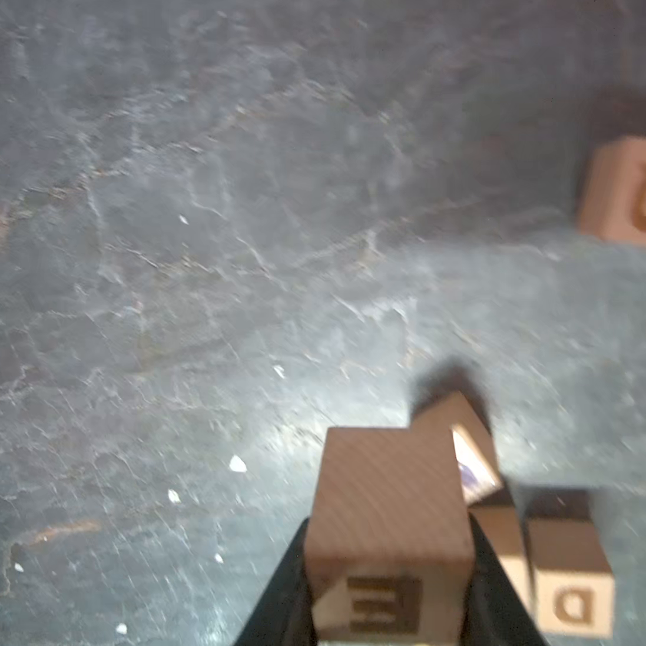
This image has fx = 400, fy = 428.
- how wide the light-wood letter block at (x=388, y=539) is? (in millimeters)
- ~32 millimeters
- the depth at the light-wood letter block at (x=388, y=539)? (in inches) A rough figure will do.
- ~3 inches
